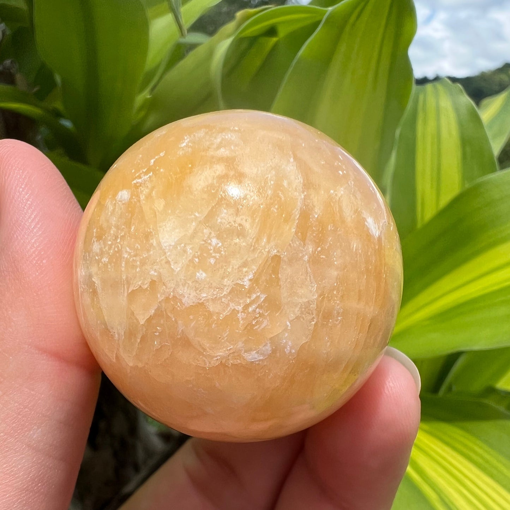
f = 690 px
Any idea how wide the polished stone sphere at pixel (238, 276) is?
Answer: 4.8 cm
